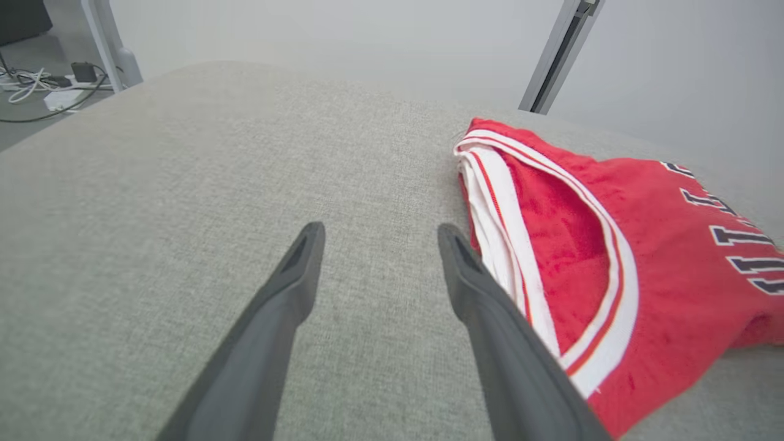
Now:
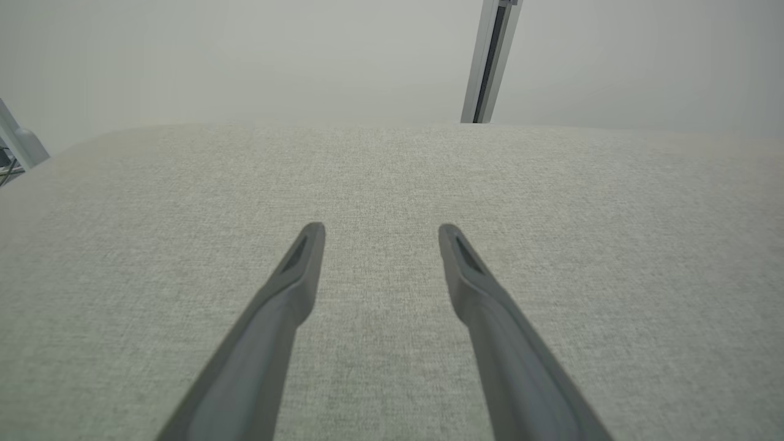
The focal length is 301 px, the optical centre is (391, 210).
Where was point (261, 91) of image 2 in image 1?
[341, 54]
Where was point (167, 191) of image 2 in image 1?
[290, 107]
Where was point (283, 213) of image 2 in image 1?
[382, 137]
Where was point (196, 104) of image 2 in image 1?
[281, 55]
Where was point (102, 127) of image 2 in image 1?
[195, 60]
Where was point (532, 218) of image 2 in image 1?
hidden
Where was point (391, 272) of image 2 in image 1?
[465, 188]
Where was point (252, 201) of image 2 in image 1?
[357, 125]
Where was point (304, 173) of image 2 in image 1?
[395, 116]
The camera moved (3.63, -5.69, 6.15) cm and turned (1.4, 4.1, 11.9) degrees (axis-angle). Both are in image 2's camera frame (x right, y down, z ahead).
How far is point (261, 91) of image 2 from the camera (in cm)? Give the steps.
In image 1: (341, 54)
Lens distortion: small
With the camera's turn undone = (341, 54) rotated by (-1.4, -4.1, -11.9) degrees = (289, 76)
Disparity in x = 289 - 261 = 28 px
Pixels from centre = 289 - 391 = -102 px
Depth = (focal length * move right - pixels from centre * move ahead) / disparity = (301 * 3.63 - (-102) * 6.15) / 28 = (1092.63 - (-627.3)) / 28 = 1719.93 / 28 = 61.4 cm
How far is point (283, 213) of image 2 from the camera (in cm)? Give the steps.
In image 1: (382, 137)
Lens distortion: small
With the camera's turn undone = (382, 137) rotated by (-1.4, -4.1, -11.9) degrees = (346, 150)
Disparity in x = 346 - 283 = 63 px
Pixels from centre = 346 - 391 = -45 px
Depth = (focal length * move right - pixels from centre * move ahead) / disparity = (301 * 3.63 - (-45) * 6.15) / 63 = (1092.63 - (-276.75)) / 63 = 1369.38 / 63 = 21.7 cm
